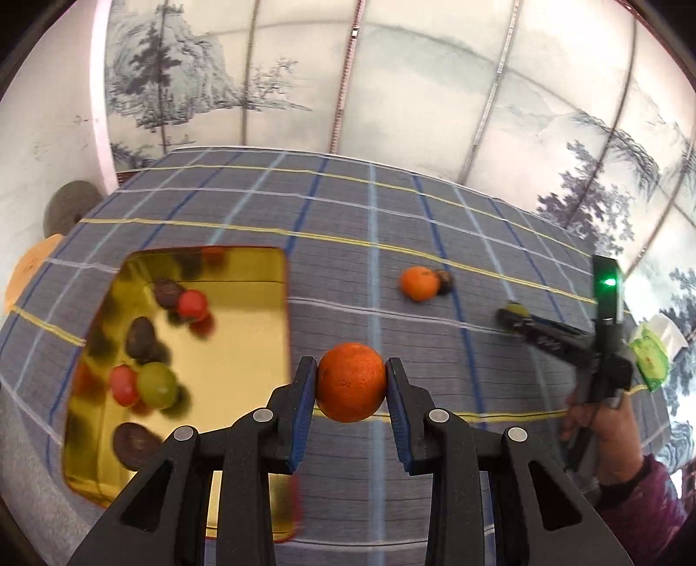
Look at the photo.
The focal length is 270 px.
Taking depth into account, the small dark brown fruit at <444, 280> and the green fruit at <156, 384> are 30.5 centimetres apart.
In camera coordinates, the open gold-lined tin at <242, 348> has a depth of 22.1 centimetres.
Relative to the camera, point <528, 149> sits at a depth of 70.8 centimetres.
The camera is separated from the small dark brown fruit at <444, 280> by 30.0 centimetres.
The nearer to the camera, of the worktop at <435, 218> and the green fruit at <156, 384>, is the green fruit.
